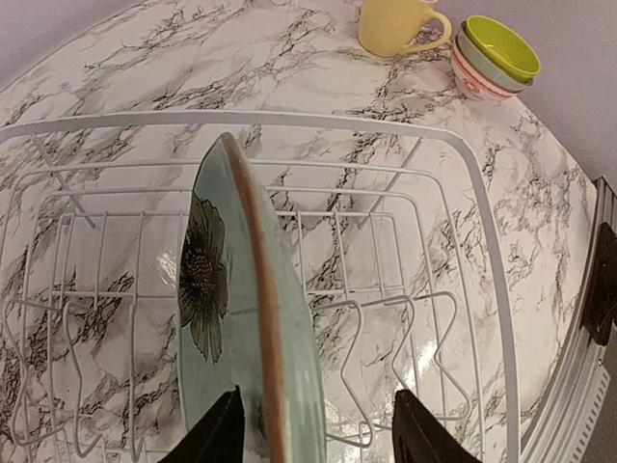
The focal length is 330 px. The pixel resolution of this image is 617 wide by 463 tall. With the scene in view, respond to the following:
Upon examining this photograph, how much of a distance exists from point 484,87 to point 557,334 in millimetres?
309

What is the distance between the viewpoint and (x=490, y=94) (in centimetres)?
34.0

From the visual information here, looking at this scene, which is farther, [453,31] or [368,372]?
[453,31]

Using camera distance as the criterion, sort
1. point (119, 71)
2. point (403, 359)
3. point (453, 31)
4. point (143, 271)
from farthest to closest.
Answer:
1. point (453, 31)
2. point (119, 71)
3. point (403, 359)
4. point (143, 271)

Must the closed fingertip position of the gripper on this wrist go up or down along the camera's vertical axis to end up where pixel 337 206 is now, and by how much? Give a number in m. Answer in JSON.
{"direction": "up", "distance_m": 0.080}

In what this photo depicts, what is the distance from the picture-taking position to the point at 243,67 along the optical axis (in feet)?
1.04

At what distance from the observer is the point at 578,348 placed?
297 millimetres

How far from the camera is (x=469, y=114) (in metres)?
0.38

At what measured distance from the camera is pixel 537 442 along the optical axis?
0.25 meters

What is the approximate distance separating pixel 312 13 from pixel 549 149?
1.336ft

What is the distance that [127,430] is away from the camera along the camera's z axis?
0.18m

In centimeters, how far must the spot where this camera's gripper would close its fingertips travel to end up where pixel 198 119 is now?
14.3

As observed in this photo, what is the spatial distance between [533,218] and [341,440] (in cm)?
33.3

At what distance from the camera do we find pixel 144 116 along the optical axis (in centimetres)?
14.3

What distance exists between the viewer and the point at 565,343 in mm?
294

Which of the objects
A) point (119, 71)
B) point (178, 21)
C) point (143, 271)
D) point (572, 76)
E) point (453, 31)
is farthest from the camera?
point (453, 31)

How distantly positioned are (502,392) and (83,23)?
65.8 cm

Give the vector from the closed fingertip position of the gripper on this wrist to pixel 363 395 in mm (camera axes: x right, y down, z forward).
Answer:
(38, 70, 140)

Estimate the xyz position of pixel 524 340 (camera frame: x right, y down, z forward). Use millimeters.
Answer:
(221, 107, 282)

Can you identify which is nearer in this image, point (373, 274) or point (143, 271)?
point (143, 271)

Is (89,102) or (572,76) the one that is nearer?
(89,102)

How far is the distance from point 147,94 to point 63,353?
0.25m

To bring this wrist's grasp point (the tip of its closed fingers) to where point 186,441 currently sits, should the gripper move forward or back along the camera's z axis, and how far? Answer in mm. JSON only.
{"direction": "back", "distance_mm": 30}

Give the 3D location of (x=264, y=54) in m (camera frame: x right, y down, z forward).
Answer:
(-0.057, -0.209, 0.329)

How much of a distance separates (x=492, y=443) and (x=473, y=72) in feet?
1.33

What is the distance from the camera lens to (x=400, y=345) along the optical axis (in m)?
0.25

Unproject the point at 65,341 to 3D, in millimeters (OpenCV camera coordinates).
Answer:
(-194, 81, 193)
